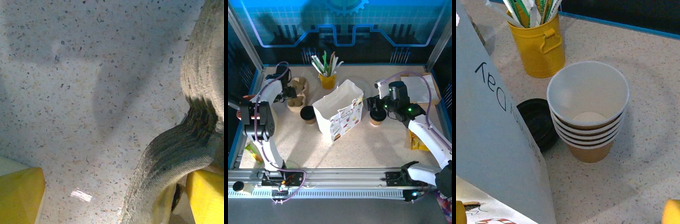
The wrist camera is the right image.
Q: Vertically, in the tool's frame, how far is it from the tool tip's line to the bag near (488, 140)? Round it.
A: Estimate: 0.01 m up.
Q: Right or left: which way to slide the gripper toward the bag near (488, 140)?
A: Looks like left.
Q: How far does the camera sit from the bag near (488, 140)? Round it.
A: It's about 0.13 m away.
